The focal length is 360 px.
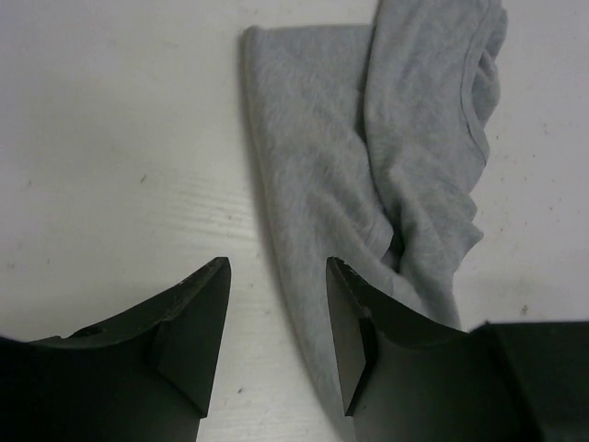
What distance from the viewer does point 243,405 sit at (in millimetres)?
215

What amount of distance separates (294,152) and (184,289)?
0.521 feet

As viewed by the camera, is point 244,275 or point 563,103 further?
point 563,103

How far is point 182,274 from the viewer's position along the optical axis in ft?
0.685

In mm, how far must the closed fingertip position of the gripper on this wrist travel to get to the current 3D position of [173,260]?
85

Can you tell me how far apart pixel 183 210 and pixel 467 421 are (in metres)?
0.194

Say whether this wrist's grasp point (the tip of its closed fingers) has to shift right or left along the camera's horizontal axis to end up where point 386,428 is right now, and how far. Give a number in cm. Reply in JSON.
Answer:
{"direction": "right", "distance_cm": 2.4}

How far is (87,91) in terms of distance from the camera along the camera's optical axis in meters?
0.200

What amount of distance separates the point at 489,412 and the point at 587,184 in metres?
0.466

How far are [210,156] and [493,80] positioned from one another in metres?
0.285

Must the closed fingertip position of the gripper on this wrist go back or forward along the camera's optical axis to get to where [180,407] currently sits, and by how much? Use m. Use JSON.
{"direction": "back", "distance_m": 0.065}

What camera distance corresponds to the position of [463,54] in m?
0.327

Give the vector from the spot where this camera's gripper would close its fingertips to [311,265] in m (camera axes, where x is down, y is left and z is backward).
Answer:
(0.009, -0.020, -0.082)

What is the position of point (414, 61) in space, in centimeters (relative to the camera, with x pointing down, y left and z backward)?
(-13.9, -10.7, -30.0)

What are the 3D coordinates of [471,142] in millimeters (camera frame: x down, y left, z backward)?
(-75, -164, -317)

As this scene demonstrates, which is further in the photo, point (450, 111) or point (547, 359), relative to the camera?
point (450, 111)

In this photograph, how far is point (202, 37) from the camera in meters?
0.229

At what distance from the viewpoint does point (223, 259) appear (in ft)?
0.462

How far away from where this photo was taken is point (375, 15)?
11.45 inches

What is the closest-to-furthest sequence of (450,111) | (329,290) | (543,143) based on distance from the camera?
(329,290)
(450,111)
(543,143)

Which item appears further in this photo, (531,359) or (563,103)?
(563,103)

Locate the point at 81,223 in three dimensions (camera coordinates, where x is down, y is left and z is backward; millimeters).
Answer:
(-2, 111, -191)

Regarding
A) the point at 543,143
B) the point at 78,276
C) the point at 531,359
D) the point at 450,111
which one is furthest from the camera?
the point at 543,143

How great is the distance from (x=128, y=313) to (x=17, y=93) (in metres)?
0.169

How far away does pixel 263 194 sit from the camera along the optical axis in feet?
0.766

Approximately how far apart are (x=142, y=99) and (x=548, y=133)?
38.6 cm

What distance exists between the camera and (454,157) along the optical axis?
306mm
